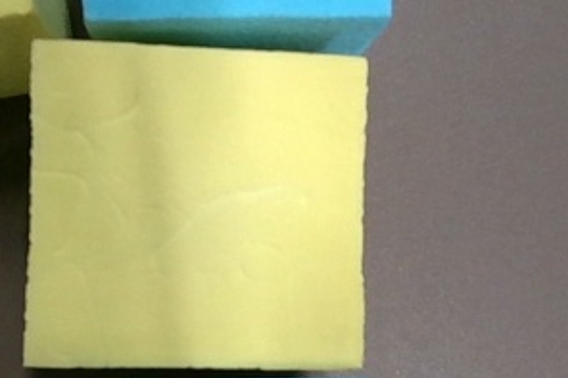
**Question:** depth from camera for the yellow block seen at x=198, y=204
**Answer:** About 136 millimetres

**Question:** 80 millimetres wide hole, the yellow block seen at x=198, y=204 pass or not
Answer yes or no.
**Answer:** Yes

